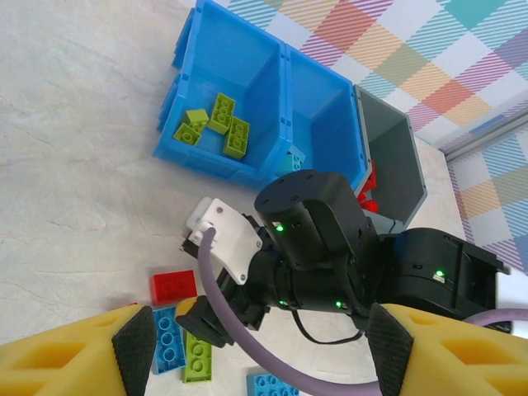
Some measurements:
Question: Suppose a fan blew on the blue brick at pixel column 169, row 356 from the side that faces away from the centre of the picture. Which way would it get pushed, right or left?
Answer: Right.

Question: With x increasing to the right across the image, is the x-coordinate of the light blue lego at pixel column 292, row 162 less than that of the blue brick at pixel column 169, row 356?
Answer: No.

